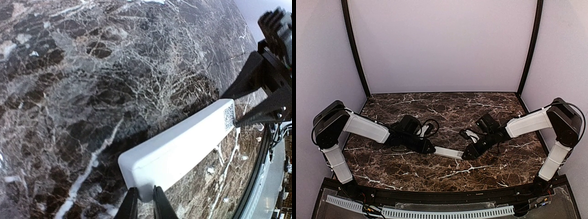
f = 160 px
Taking depth into account, what's the distance between the spot at pixel (x=105, y=35) and the remote control @ (x=182, y=151), in cm? Digits only. -> 10.7
Under 7cm from the camera, the remote control @ (x=182, y=151)? -> No.
What depth does the camera see the spot at pixel (x=238, y=101) at, in cm? Digits only. -> 22.8
How far from the camera would you say the spot at pixel (x=227, y=90) is, in cm? Digits only. -> 17.3
Is distance camera to the spot at pixel (x=230, y=180) smaller than 35cm? -> Yes.
From the camera's point of view, is the spot at pixel (x=105, y=35) more than 8cm away? -> Yes.
